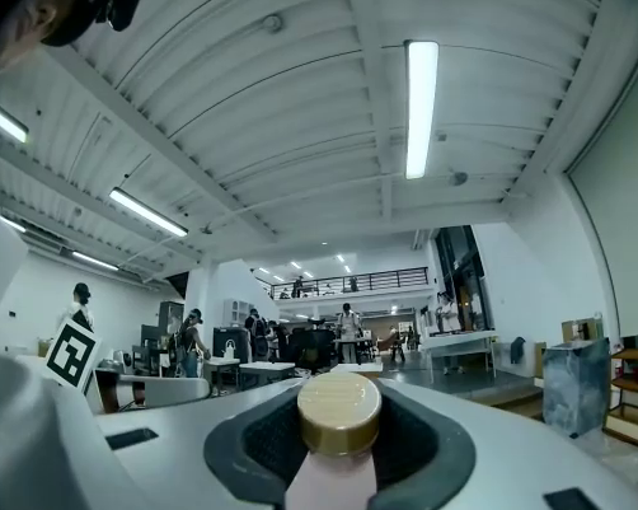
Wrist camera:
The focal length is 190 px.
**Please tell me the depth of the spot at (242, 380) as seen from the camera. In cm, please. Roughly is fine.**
233 cm

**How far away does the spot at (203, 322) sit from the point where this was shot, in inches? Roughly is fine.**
127 in

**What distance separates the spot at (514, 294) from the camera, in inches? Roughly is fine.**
82 in

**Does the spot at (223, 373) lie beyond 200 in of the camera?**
no

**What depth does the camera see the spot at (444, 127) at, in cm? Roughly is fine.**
148 cm

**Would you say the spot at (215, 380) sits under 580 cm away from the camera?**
yes

